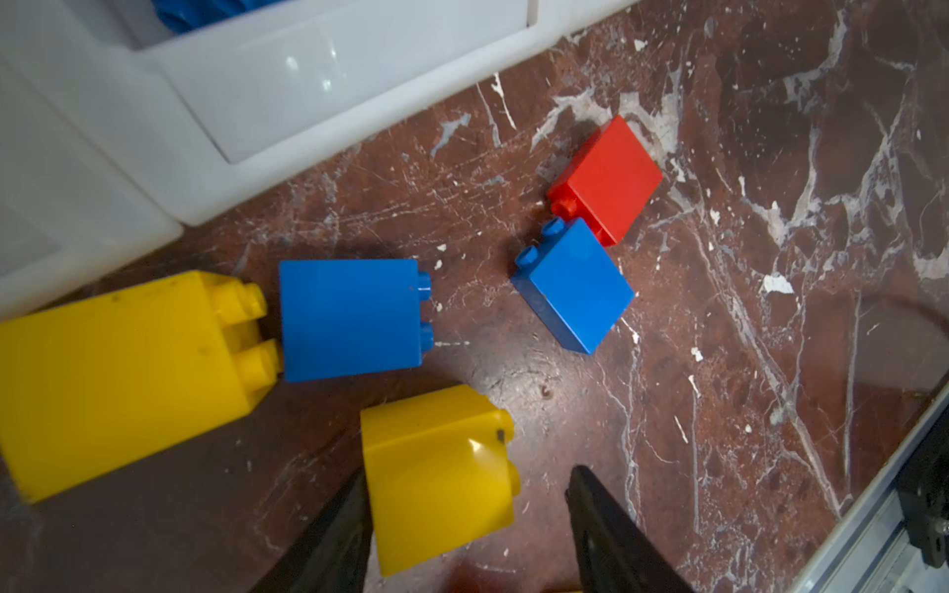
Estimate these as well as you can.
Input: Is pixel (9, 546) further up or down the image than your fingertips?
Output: down
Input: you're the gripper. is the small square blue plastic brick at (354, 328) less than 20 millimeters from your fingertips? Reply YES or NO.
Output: NO
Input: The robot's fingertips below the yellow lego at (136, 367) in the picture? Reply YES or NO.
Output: YES
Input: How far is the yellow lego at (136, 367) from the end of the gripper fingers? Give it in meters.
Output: approx 0.082 meters
